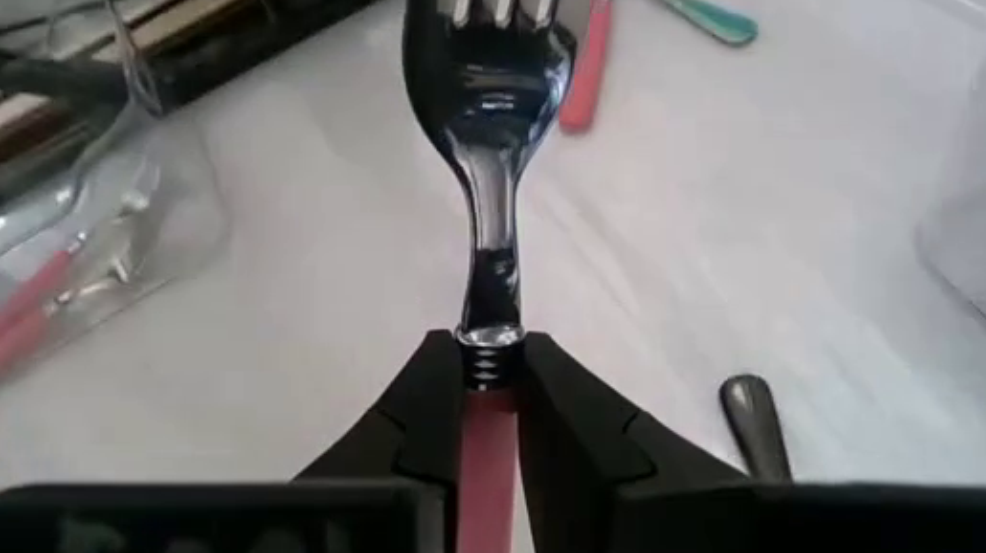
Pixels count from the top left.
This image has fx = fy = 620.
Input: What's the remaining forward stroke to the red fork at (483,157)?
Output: 0.7 centimetres.
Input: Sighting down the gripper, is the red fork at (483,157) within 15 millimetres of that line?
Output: no
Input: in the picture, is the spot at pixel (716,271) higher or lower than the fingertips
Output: Higher.
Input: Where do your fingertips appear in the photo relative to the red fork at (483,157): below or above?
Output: Below.
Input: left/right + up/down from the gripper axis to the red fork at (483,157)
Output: 0.1 centimetres left; 3.4 centimetres up.
